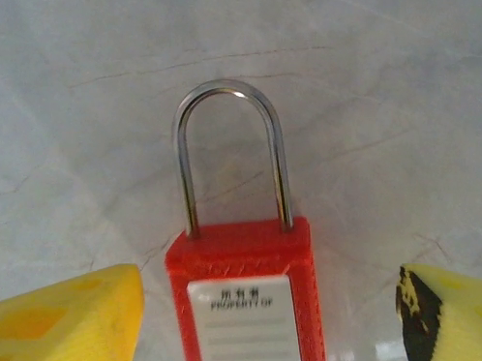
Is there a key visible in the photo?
No

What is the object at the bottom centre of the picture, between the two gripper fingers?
A red padlock

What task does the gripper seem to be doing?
It seems to be reaching to pick up a padlock from a marbled surface.

